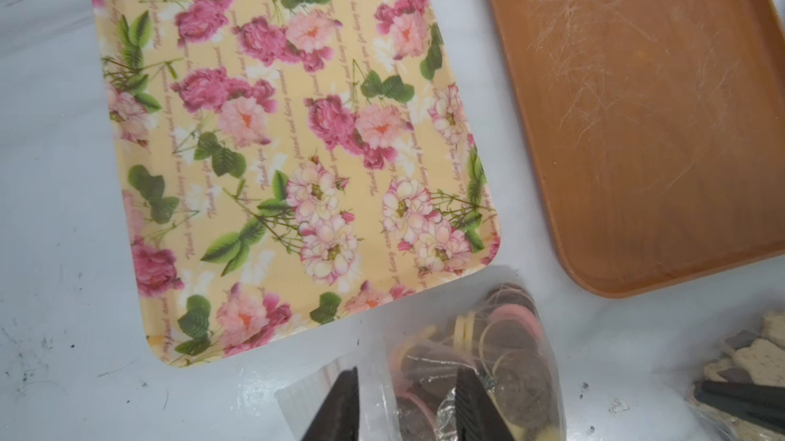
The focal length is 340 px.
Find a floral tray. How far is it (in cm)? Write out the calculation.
Location: (269, 114)
Endpoints: (114, 140), (456, 84)
Apparent span = √((456 − 114)² + (140 − 84)²) = 347 px
Real span ≈ 21.3 cm
Distance = focal length × real span ÷ apparent span = 340 × 21.3 ÷ 347 = 20.9 cm
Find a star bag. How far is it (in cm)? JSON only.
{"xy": [778, 359], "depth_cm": 19.3}
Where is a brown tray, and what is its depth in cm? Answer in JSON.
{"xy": [662, 114], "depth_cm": 24.7}
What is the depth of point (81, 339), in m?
0.196
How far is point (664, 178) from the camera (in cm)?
23.9
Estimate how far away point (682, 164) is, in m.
0.242
